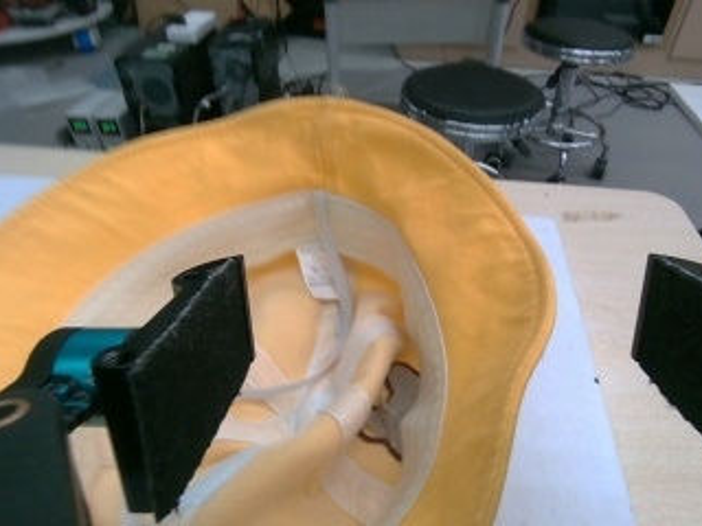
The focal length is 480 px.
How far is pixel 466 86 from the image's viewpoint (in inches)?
40.66

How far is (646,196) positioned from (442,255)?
264mm

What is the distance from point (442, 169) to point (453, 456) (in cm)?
11.4

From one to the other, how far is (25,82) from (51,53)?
1.211 feet

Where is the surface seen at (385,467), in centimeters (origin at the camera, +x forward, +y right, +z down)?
(17.8, 1.3, 7.7)

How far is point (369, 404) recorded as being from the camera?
17.0 centimetres

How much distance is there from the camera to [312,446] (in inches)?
5.99

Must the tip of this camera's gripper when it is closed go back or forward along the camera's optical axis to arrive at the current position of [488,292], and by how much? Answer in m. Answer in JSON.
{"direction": "forward", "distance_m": 0.052}

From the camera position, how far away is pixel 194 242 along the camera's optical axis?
0.227 m

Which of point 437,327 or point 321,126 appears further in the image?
point 321,126

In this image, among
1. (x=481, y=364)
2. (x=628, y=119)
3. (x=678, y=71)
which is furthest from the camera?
(x=678, y=71)

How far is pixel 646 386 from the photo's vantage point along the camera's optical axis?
0.226m

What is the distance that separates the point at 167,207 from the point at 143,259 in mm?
26

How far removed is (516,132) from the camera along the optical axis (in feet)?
3.142

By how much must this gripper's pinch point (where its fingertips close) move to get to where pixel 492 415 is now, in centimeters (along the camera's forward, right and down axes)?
(0.5, 1.6, 3.2)

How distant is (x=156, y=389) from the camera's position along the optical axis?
0.222ft

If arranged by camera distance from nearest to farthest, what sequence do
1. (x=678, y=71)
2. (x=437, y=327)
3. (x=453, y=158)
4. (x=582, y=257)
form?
(x=437, y=327), (x=453, y=158), (x=582, y=257), (x=678, y=71)

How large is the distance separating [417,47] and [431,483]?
2430 millimetres

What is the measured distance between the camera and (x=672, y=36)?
2.041 metres

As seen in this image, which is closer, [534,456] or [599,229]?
[534,456]

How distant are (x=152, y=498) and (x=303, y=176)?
0.583ft

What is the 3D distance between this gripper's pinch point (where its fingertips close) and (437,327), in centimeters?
6.4

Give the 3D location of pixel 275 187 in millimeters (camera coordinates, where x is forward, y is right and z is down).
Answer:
(231, -35, -36)

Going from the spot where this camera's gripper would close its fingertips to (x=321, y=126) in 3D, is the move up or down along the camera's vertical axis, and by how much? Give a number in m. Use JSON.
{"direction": "up", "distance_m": 0.069}

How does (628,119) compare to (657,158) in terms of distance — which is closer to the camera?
(657,158)

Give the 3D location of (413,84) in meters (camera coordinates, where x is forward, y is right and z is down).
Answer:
(1.042, 0.139, -0.394)

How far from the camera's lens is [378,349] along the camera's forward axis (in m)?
0.189
